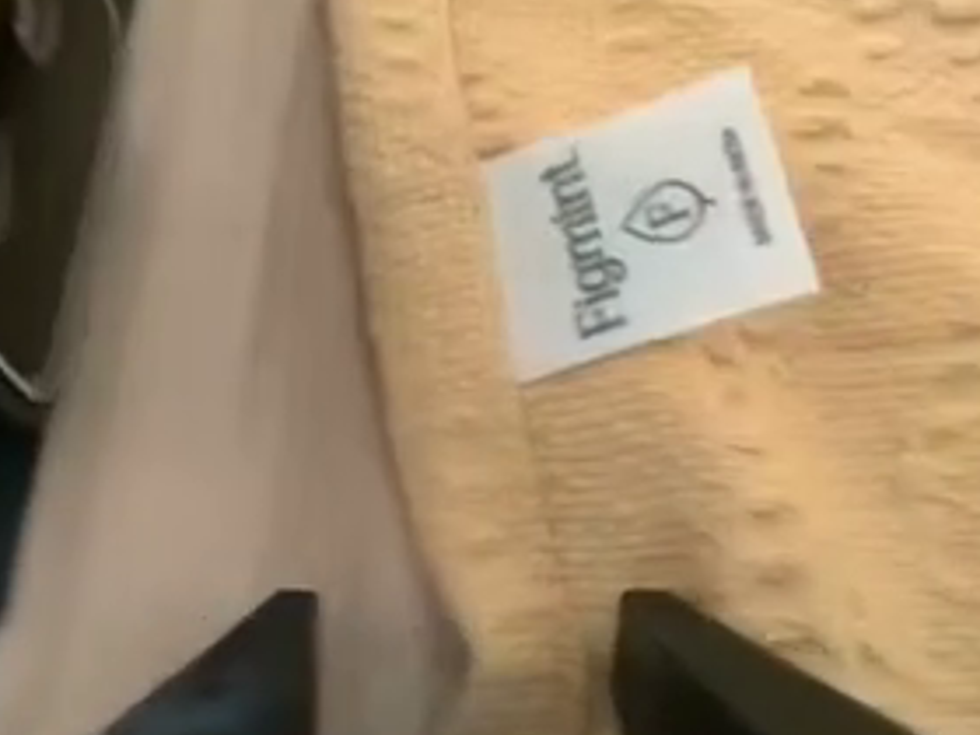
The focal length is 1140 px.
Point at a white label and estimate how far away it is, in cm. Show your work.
Position in the image: (642, 204)
Endpoints: (501, 265), (782, 179)
Size in the image = √((782 − 501)² + (265 − 179)²) = 294 px
Real size ≈ 3.1 cm
Distance from the camera = focal length × real size / size in the image = 1140 × 3.1 / 294 = 12.0 cm
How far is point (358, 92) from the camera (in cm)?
12.3
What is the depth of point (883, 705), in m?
0.105
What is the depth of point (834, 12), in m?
0.126
